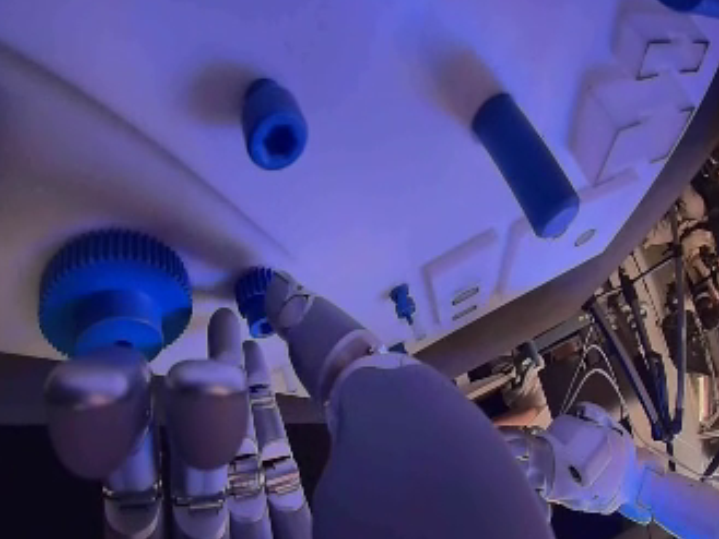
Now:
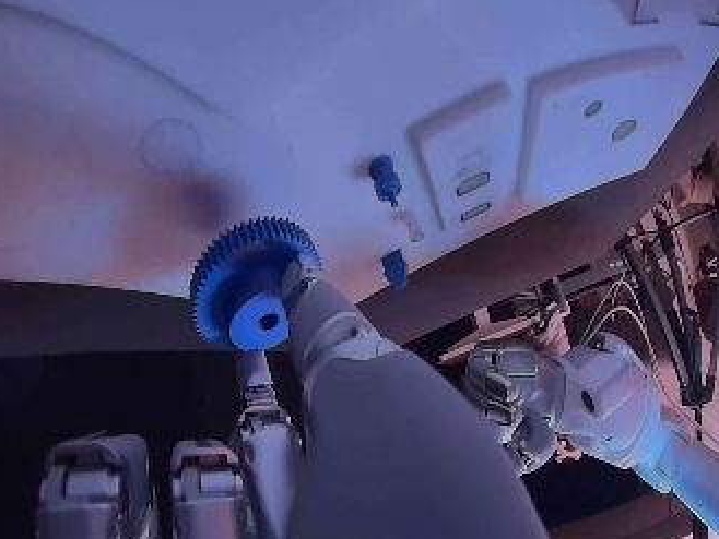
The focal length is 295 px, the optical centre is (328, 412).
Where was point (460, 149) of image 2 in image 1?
[459, 276]
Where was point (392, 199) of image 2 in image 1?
[408, 317]
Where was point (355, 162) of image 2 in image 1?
[381, 291]
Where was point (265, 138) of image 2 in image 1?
[325, 279]
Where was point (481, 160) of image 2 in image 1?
[474, 281]
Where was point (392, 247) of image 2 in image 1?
[397, 340]
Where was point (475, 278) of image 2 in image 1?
[462, 353]
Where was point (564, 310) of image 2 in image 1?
[539, 365]
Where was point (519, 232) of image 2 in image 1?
[498, 315]
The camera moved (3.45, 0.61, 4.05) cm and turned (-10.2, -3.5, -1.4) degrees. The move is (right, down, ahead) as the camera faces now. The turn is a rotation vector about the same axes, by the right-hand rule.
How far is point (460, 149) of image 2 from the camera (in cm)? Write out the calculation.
In image 1: (459, 276)
Lens distortion: too large to triangulate
Depth by eye: about 12.1 cm
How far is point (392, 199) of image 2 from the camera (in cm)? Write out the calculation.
In image 1: (408, 317)
Lens distortion: too large to triangulate
Depth by eye: about 13.3 cm
